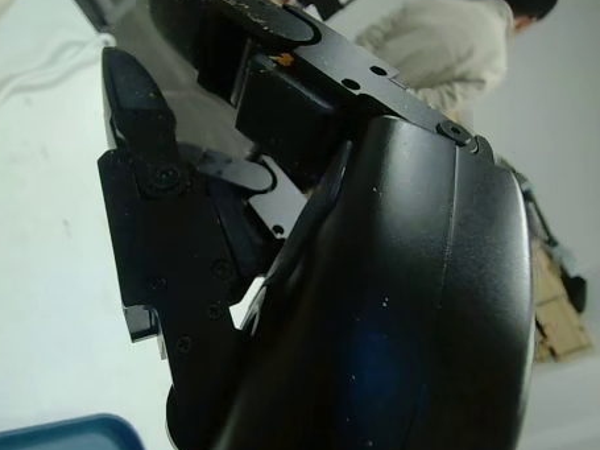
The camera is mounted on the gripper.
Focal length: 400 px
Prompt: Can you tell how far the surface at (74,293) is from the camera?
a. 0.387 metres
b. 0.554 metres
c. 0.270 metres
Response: c.

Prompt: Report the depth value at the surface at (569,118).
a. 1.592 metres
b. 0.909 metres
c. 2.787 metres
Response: c.

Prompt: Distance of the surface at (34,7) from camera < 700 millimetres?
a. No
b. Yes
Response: b.

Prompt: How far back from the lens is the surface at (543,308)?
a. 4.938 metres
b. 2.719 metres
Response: b.

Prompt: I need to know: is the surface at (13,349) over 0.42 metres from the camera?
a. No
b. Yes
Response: a.

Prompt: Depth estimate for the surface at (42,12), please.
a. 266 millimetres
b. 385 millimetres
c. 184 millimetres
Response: b.

